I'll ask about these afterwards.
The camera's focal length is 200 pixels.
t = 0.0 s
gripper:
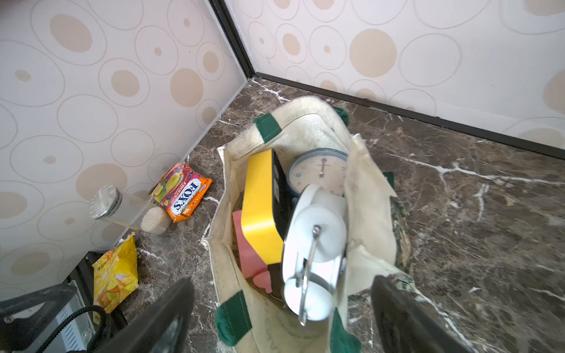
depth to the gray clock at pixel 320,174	292 millimetres
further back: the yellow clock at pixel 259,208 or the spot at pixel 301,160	the spot at pixel 301,160
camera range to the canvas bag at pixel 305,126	307 millimetres
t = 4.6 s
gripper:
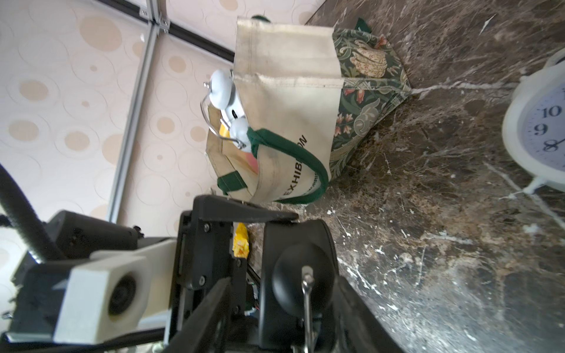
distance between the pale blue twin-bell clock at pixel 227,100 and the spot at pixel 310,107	110 millimetres
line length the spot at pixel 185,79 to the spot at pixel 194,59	86 millimetres
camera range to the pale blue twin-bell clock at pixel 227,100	254 millimetres
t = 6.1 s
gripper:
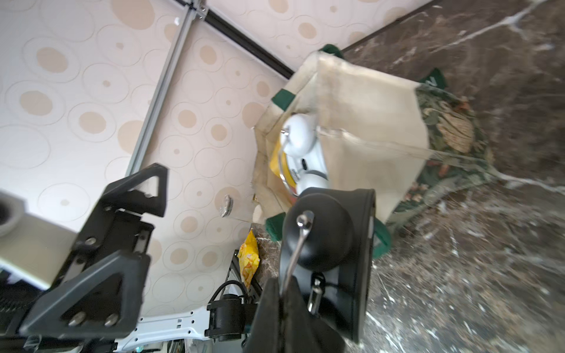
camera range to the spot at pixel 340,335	97 millimetres
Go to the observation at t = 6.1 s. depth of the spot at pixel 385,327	304 millimetres
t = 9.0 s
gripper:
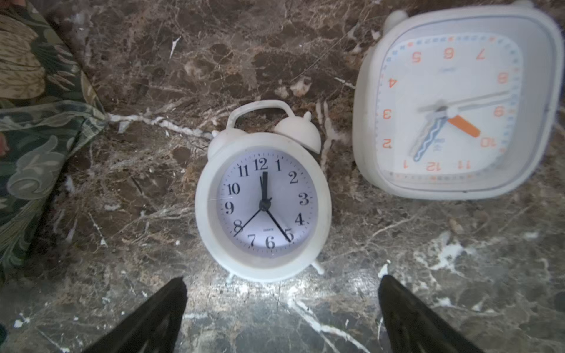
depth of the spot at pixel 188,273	172 millimetres
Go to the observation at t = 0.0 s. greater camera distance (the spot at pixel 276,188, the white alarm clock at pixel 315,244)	the spot at pixel 276,188
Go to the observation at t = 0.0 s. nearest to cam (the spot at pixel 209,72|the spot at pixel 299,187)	the spot at pixel 299,187
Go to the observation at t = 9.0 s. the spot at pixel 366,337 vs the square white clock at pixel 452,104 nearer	the square white clock at pixel 452,104
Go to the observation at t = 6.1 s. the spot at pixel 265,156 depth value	352 millimetres
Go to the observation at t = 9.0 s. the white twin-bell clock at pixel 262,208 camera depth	129 millimetres
